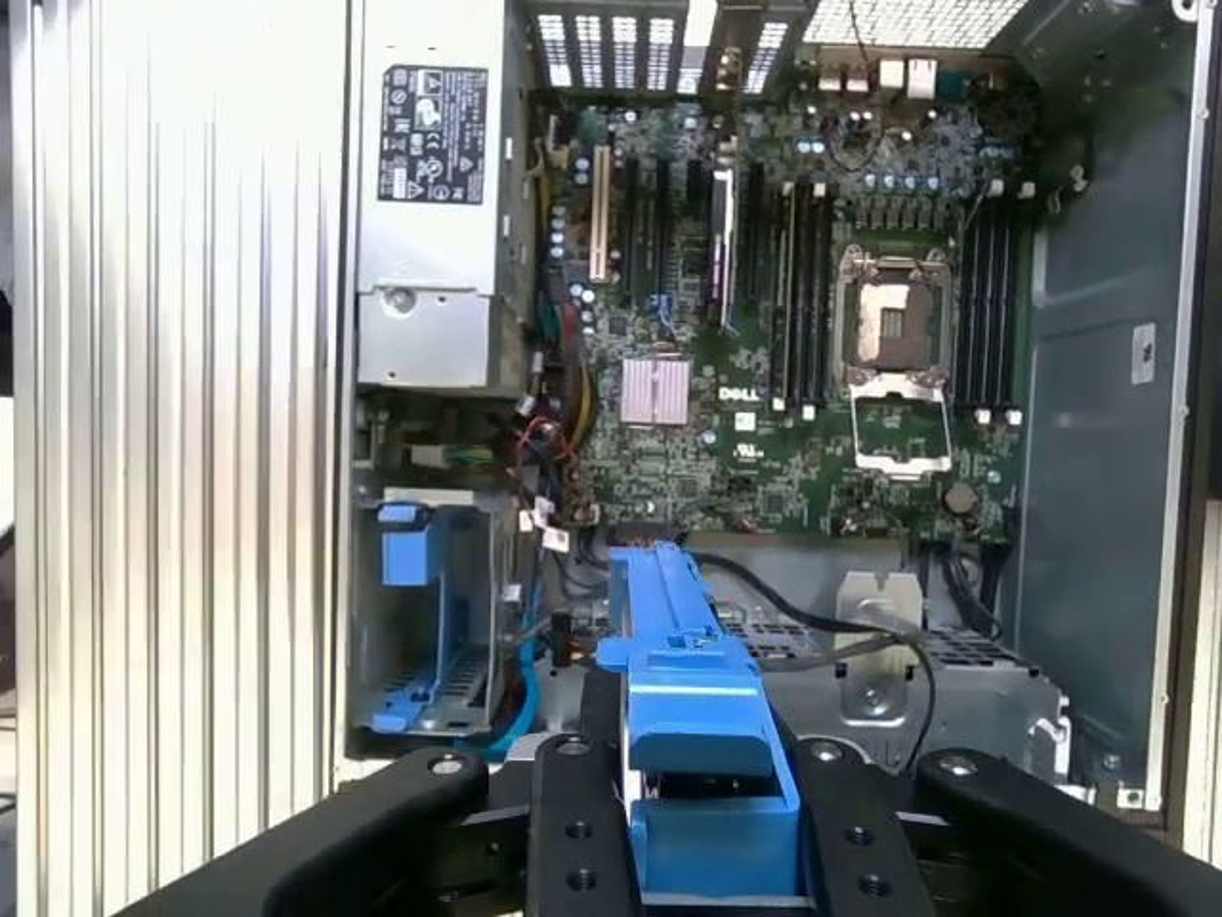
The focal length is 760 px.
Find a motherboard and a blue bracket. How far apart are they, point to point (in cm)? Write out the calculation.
Motherboard: pixel (791, 281), depth ~ 50.1 cm
Blue bracket: pixel (697, 702), depth ~ 10.4 cm
Offset in the image plane ~ 19.0 cm
Depth offset = 50.1 - 10.4 = 39.7 cm
Straight-line distance = sqrt(offset in the image plane**2 + depth offset**2) = sqrt(19.0**2 + 39.7**2) = 44.0 cm
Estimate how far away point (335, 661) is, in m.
0.366
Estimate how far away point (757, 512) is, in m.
0.514
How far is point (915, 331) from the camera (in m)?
0.504
